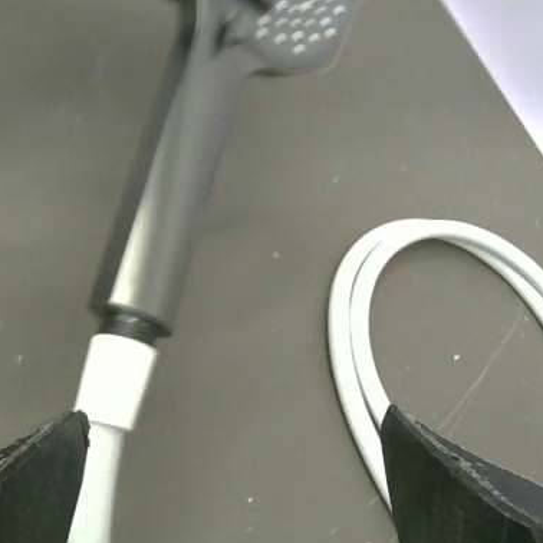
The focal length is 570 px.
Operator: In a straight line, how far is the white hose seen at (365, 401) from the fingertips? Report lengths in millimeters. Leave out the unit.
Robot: 226
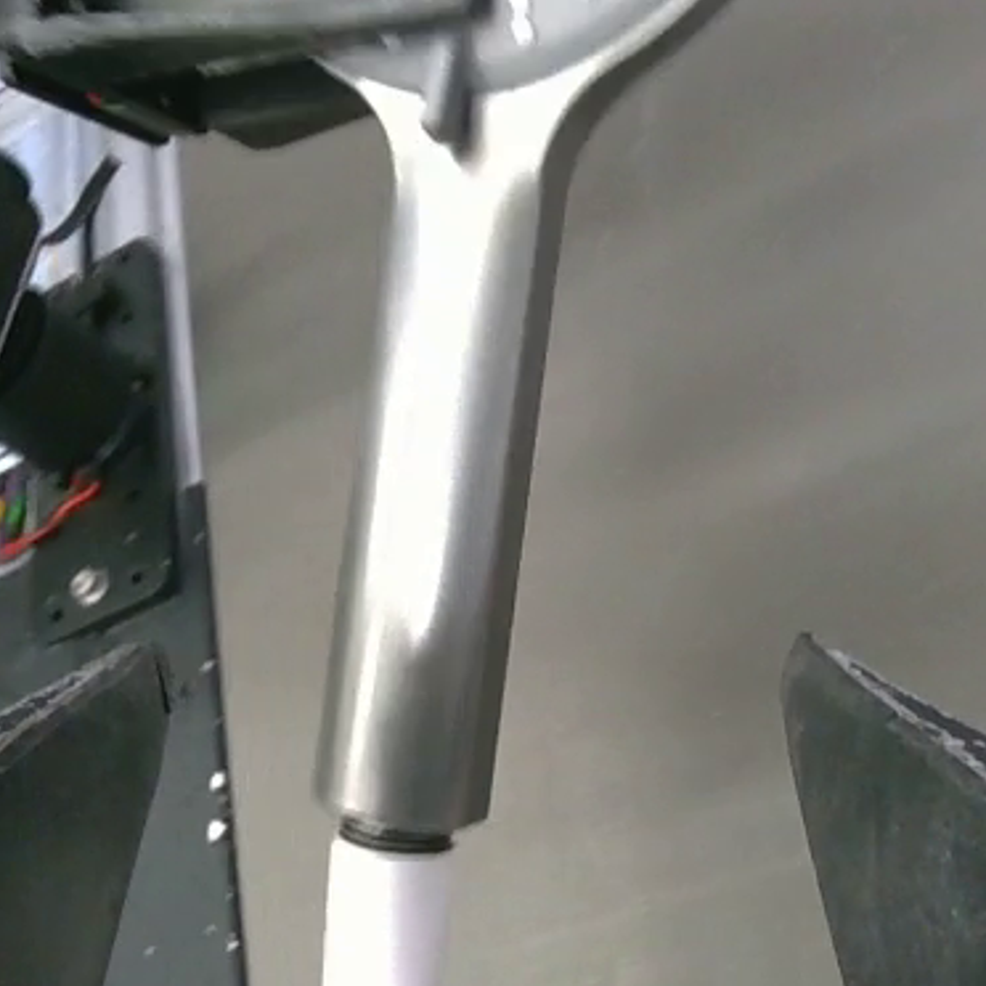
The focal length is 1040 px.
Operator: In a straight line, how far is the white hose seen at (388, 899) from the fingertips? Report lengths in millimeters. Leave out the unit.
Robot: 54
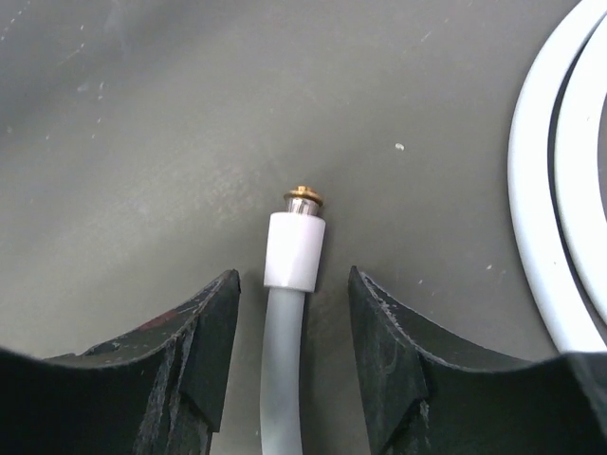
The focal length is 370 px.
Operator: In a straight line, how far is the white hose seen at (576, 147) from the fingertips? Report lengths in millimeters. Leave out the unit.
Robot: 119
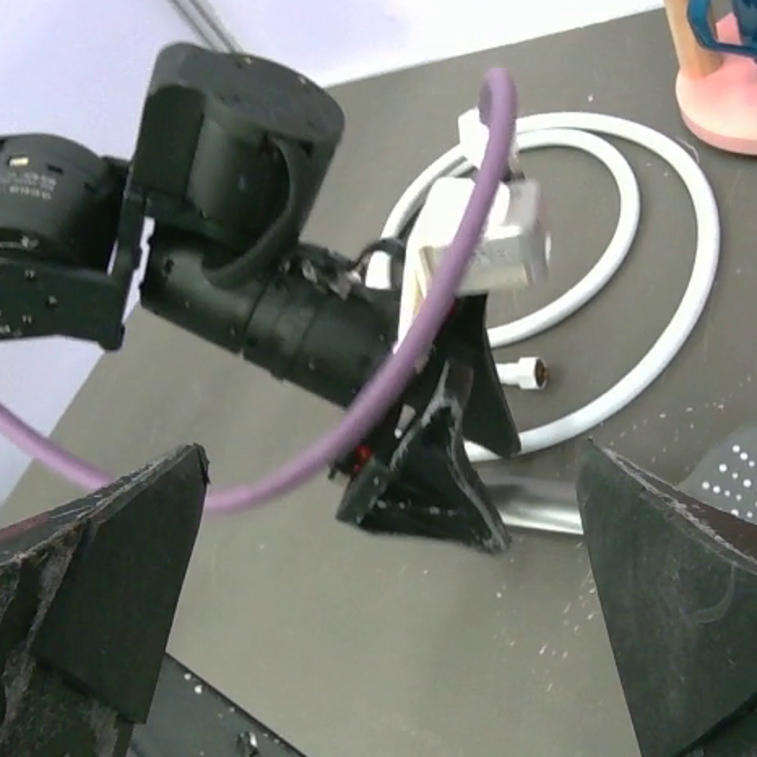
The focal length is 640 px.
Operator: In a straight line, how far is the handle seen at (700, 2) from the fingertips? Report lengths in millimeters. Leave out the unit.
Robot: 384
